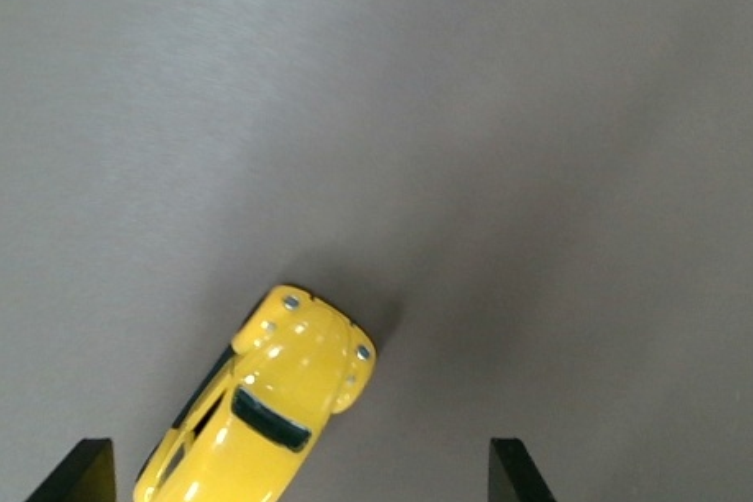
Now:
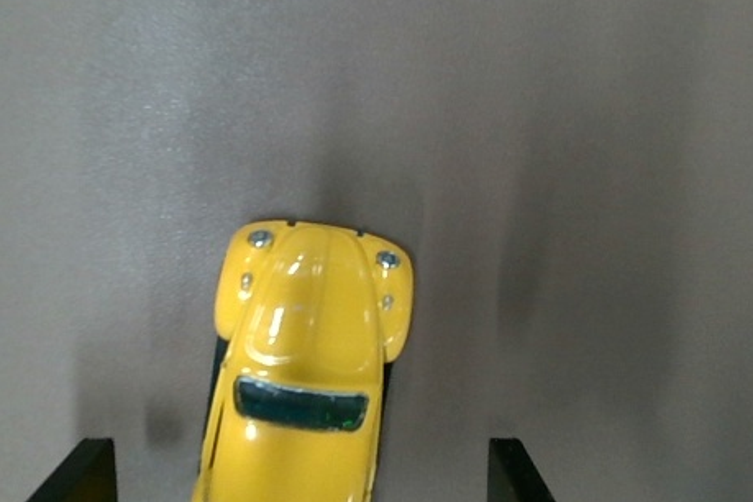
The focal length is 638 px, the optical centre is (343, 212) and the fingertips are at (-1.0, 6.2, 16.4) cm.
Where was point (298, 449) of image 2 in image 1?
[257, 448]
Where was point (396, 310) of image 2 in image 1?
[354, 385]
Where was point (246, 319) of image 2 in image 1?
[260, 350]
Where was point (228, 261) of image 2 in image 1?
[263, 307]
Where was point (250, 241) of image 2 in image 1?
[282, 302]
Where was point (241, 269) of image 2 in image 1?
[269, 317]
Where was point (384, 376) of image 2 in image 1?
[327, 422]
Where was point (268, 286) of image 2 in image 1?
[283, 336]
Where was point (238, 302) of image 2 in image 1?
[258, 337]
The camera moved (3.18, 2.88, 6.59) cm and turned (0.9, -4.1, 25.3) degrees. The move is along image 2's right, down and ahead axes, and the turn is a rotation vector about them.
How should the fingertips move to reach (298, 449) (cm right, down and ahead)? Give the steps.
In image 1: (257, 448)
Lens distortion: small
With the camera's turn undone = (257, 448) rotated by (-0.9, 4.1, -25.3) degrees = (413, 463)
Shift in x = 413 - 298 = 115 px
Pixels from centre = 413 - 343 = 70 px
Depth = (focal length * move right - pixels from centre * move ahead) / shift = (638 * 3.18 - 70 * 6.59) / 115 = (2028.84 - 461.3) / 115 = 1567.54 / 115 = 13.6 cm
Right of the camera = (x - centre x) * depth / focal length = (298 - 343) * 13.6 / 638 = -1.0 cm
Down from the camera = (y - centre y) * depth / focal length = (449 - 212) * 13.6 / 638 = 5.1 cm
Offset = (right, down, depth) - fingertips = (-1.0, 5.1, 13.6) - (-1.0, 6.2, 16.4) = (0.0, -1.1, -2.8) cm
Would closing now pinch that exact spot? maybe
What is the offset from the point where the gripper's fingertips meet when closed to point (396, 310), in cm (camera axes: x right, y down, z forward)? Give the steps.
In image 1: (354, 385)
Lens distortion: small
With the camera's turn undone = (354, 385) rotated by (-0.9, 4.1, -25.3) degrees = (475, 365)
Shift in x = 475 - 396 = 79 px
Pixels from centre = 475 - 343 = 132 px
Depth = (focal length * move right - pixels from centre * move ahead) / shift = (638 * 3.18 - 132 * 6.59) / 79 = (2028.84 - 869.88) / 79 = 1158.96 / 79 = 14.7 cm
Right of the camera = (x - centre x) * depth / focal length = (396 - 343) * 14.7 / 638 = 1.2 cm
Down from the camera = (y - centre y) * depth / focal length = (310 - 212) * 14.7 / 638 = 2.3 cm
Offset = (right, down, depth) - fingertips = (1.2, 2.3, 14.7) - (-1.0, 6.2, 16.4) = (2.2, -3.9, -1.7) cm
Would closing now pinch that exact spot? no
